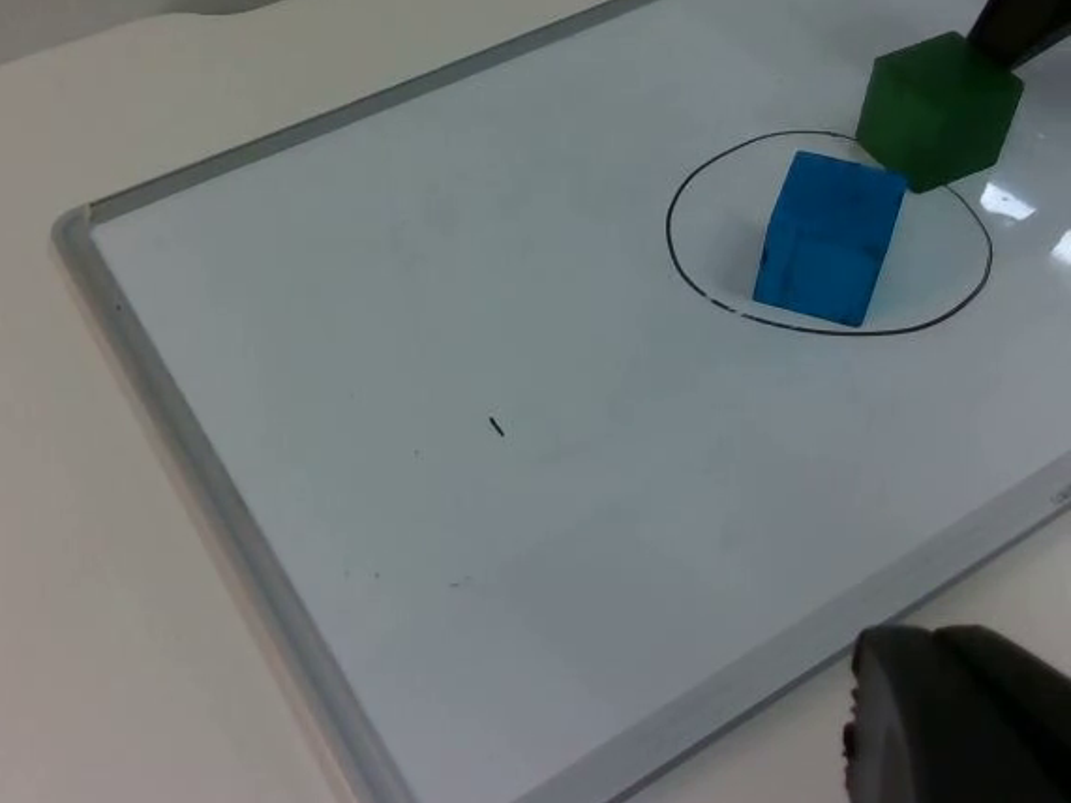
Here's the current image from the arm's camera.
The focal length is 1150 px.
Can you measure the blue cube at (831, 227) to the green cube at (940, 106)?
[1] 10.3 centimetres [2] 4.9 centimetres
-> [1]
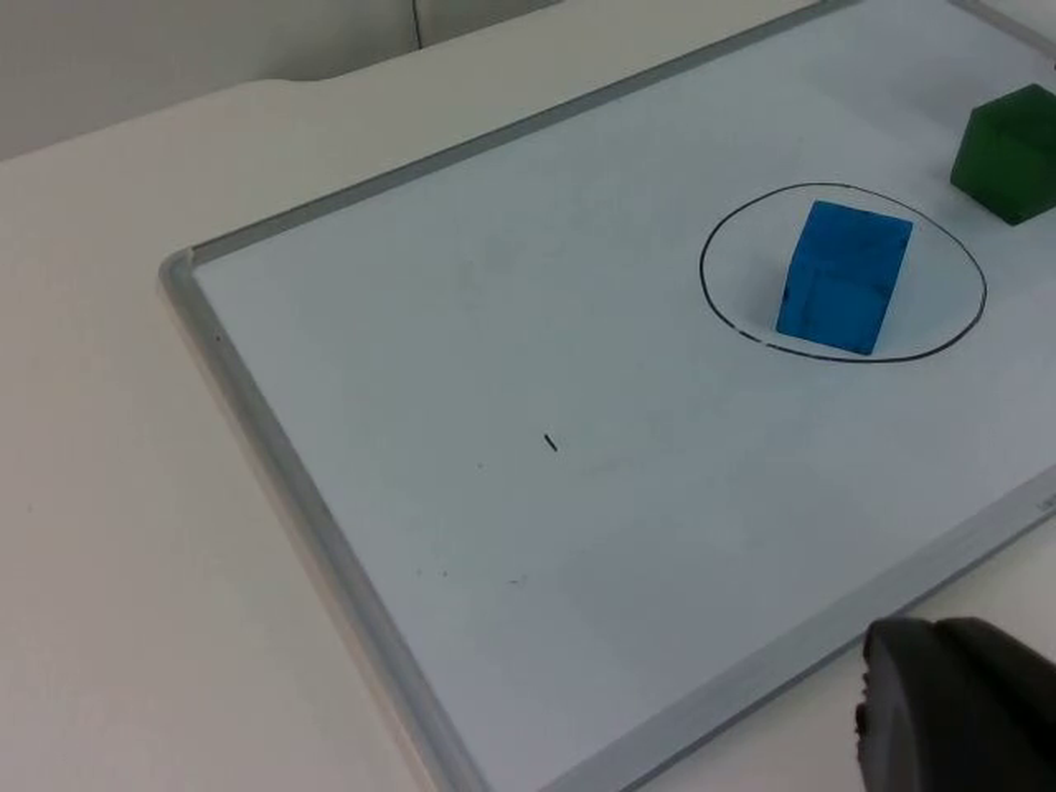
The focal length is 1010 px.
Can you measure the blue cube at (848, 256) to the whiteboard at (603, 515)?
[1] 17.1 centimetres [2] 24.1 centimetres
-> [1]
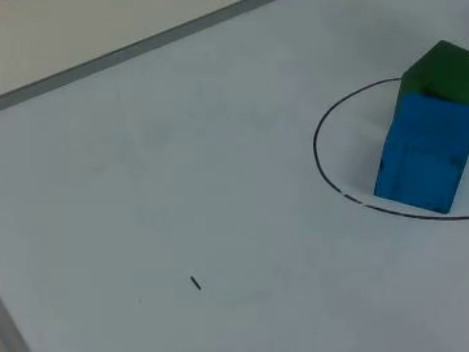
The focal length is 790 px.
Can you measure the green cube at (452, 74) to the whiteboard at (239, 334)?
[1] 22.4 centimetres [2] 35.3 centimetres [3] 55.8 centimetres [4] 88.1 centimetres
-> [1]
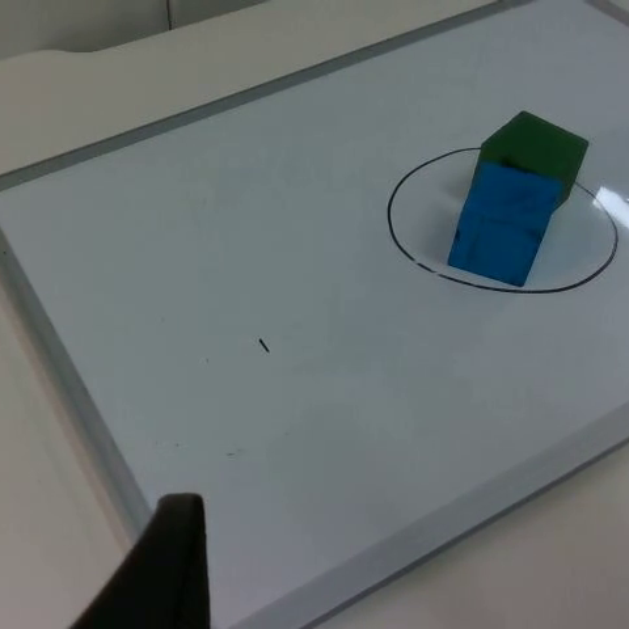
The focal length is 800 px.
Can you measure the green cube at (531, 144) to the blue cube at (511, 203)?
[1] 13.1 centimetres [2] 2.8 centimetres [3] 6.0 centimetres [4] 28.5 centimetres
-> [3]
